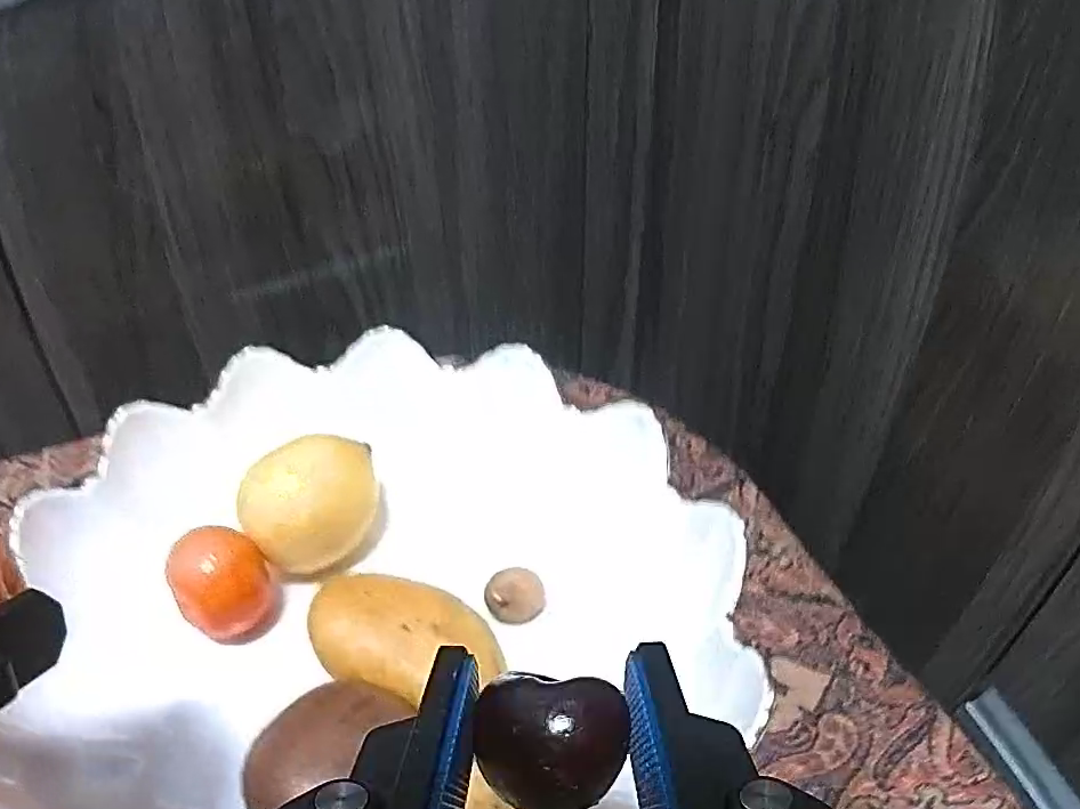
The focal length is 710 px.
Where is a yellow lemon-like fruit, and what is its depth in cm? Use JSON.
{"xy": [307, 500], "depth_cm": 26.1}
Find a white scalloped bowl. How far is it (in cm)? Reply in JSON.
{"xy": [142, 727], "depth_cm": 22.7}
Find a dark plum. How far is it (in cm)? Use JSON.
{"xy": [548, 742], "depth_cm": 10.5}
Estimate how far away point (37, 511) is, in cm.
23.2
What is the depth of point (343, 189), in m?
0.407
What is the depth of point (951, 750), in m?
0.221
